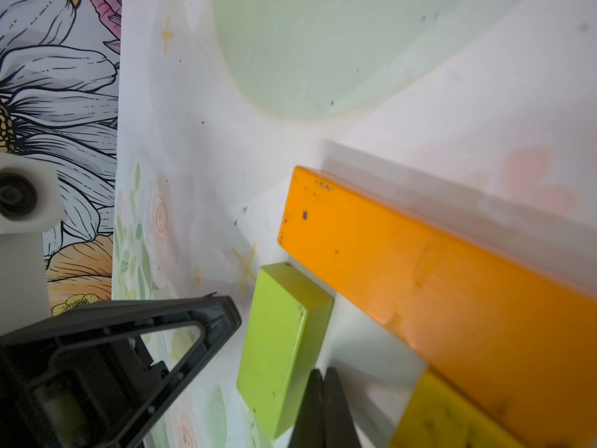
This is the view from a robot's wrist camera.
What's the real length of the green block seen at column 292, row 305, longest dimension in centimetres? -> 6.1 cm
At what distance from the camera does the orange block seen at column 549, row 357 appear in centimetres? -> 4.4 cm
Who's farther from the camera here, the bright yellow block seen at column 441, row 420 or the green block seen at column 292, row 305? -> the green block
